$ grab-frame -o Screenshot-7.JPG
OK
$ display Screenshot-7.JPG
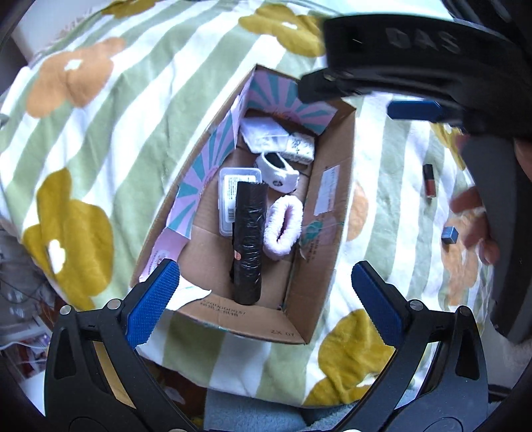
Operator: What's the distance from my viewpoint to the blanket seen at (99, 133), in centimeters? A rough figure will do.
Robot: 25
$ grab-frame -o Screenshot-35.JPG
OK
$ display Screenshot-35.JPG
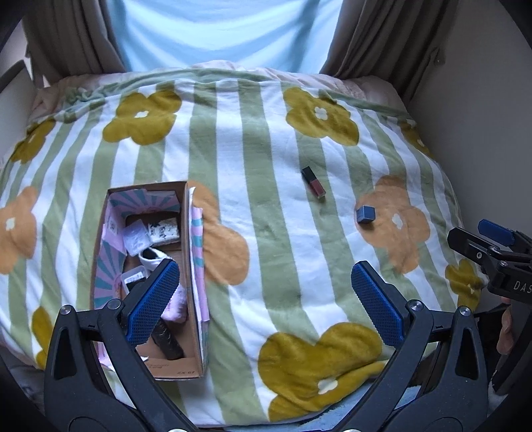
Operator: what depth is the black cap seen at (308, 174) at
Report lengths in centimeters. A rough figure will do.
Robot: 50
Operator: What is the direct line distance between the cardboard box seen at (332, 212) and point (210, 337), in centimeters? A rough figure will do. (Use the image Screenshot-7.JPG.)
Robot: 22
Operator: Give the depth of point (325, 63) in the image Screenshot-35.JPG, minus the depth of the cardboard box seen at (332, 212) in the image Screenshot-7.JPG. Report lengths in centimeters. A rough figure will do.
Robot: 55
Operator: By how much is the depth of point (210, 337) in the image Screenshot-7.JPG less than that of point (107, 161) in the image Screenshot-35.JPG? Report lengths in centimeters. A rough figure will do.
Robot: 18
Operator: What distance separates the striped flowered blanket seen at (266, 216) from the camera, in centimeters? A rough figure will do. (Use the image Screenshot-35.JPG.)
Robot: 45
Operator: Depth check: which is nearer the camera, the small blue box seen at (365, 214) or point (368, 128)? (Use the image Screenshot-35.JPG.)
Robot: small blue box seen at (365, 214)
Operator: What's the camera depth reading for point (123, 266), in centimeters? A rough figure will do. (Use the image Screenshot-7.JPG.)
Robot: 22
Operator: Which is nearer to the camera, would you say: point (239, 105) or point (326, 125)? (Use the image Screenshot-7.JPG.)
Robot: point (239, 105)
